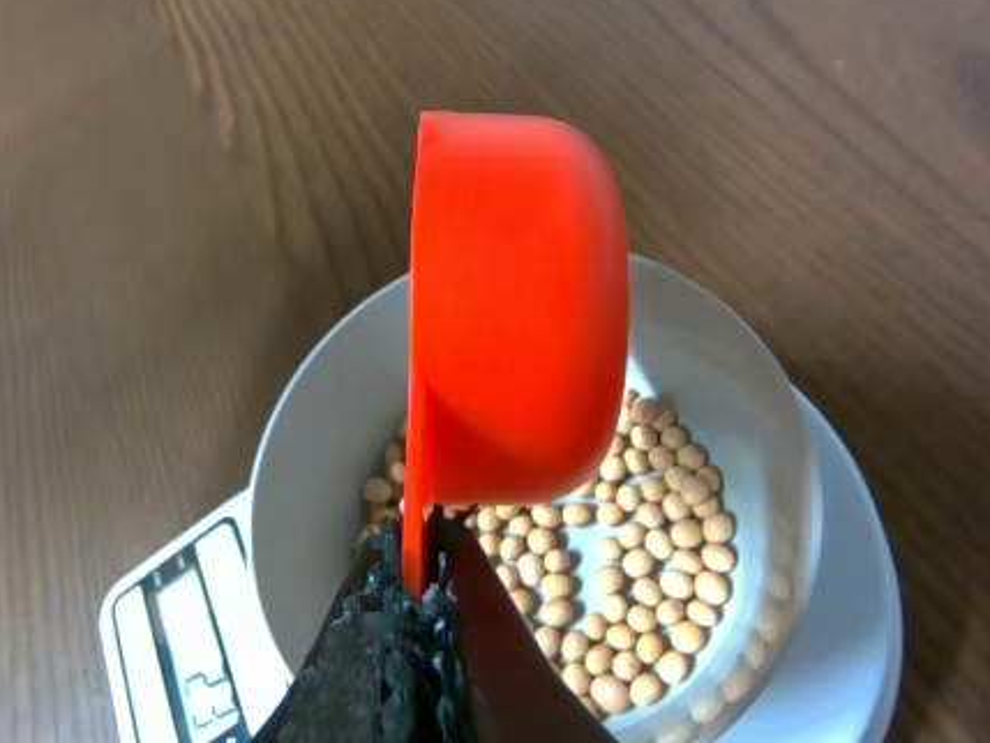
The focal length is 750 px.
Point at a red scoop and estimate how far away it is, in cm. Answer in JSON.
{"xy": [520, 254], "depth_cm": 9.6}
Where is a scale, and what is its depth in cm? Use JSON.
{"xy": [197, 670], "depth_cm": 22.9}
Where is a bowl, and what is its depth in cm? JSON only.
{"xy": [705, 363], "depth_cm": 17.1}
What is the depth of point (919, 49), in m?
0.28
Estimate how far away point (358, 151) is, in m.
0.35
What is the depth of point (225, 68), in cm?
43.4
